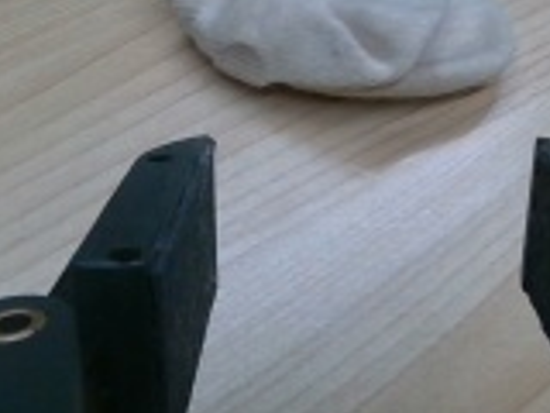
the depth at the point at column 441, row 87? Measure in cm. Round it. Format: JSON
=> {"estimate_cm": 18}
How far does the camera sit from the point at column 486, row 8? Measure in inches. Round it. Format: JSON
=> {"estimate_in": 8}
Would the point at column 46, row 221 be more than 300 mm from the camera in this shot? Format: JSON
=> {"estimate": false}
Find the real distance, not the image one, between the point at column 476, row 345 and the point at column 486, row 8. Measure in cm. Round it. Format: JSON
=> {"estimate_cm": 9}
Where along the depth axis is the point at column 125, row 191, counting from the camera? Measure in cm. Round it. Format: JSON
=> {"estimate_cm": 9}
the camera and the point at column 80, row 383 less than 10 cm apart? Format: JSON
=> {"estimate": true}
